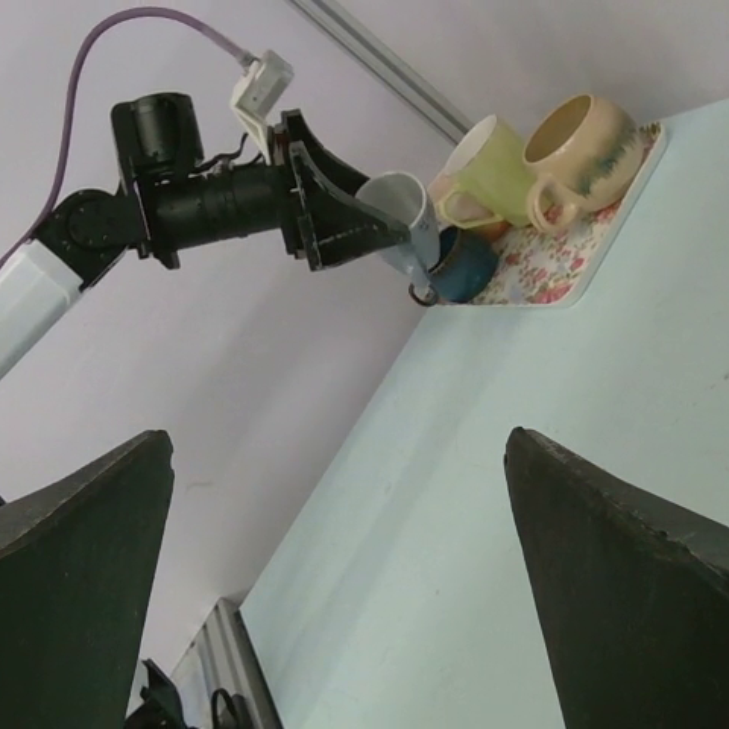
what sideways direction should the tan cup at (583, 151) move in to be centred in the image horizontally? Left
Tell me the move, in the camera's own directions (left/right, up/down, forward/back), that brings the white cup at (395, 193) to where the tray at (547, 266) is. Right 16.4 centimeters, down 5.1 centimeters, forward 9.0 centimeters
In the photo, is the blue cup at (462, 272) right or left of the tan cup at (583, 151)? Left
Picture-wise, is the tan cup at (583, 151) up or down from the tray at (547, 266)? Up
In the robot's view, is the tan cup at (583, 151) narrower than 15 centimeters? Reply YES or NO. YES
In the image, is the blue cup at (462, 272) down or up with respect to the tan cup at (583, 151)? Down
